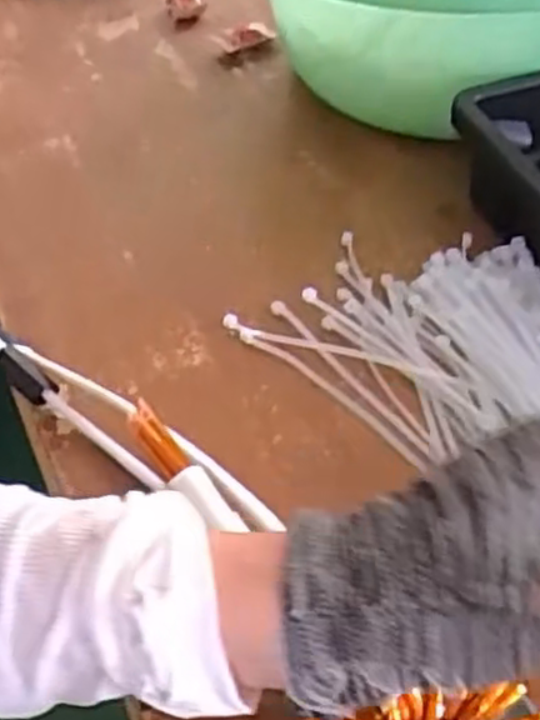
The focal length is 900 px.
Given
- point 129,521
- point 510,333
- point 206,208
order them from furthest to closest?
point 206,208 → point 510,333 → point 129,521

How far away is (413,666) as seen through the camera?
212 mm

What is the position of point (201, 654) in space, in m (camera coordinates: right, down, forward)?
(-0.018, 0.078, 0.233)

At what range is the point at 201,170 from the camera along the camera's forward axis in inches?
23.68

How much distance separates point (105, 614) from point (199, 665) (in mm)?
29

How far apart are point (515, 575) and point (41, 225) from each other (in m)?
0.41

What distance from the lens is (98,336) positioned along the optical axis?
472 millimetres

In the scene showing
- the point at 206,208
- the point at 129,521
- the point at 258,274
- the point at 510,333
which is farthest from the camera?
the point at 206,208

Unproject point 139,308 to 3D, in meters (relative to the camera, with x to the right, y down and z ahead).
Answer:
(-0.070, -0.027, 0.489)

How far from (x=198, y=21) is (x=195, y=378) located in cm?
36.2

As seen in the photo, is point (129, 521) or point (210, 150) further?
point (210, 150)

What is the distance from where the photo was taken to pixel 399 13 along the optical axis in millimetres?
486

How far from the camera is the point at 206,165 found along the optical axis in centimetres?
60.5

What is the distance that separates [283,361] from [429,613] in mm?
258

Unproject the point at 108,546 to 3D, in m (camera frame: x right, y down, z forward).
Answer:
(-0.044, 0.051, 0.243)

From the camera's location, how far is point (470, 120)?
1.621ft

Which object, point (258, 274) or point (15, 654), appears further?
point (258, 274)

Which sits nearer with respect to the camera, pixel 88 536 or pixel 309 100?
pixel 88 536

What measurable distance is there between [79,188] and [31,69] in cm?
14.7

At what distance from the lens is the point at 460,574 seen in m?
0.21

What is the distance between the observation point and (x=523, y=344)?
1.437ft

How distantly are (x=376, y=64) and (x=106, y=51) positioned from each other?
258mm

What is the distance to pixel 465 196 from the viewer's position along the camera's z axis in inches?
21.20
